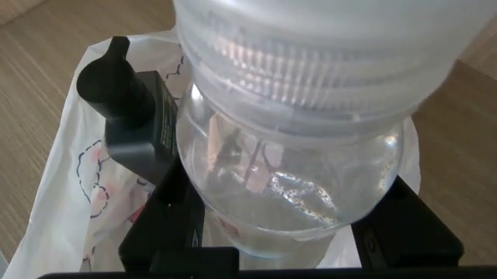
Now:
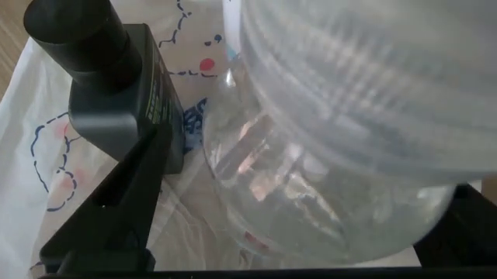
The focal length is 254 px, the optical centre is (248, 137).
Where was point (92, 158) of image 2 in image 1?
[119, 174]
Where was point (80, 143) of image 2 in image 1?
[109, 163]
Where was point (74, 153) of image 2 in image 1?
[105, 171]
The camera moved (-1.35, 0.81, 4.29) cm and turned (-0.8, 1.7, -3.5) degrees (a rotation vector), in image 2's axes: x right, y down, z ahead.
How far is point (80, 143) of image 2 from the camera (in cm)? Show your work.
In image 1: (109, 163)
Lens distortion: small
Corrected for the turn = (109, 163) rotated by (0.8, -1.7, 3.5) degrees = (98, 151)
Parallax in x = 98 - 80 = 18 px
Pixels from centre = 98 - 248 = -150 px
Depth = (focal length * move right - pixels from centre * move ahead) / parallax = (254 * (-1.35) - (-150) * 4.29) / 18 = (-342.9 - (-643.5)) / 18 = 300.6 / 18 = 16.7 cm
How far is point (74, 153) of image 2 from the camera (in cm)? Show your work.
In image 1: (105, 171)
Lens distortion: small
Corrected for the turn = (105, 171) rotated by (0.8, -1.7, 3.5) degrees = (93, 159)
Parallax in x = 93 - 74 = 19 px
Pixels from centre = 93 - 248 = -155 px
Depth = (focal length * move right - pixels from centre * move ahead) / parallax = (254 * (-1.35) - (-155) * 4.29) / 19 = (-342.9 - (-664.95)) / 19 = 322.05 / 19 = 16.9 cm
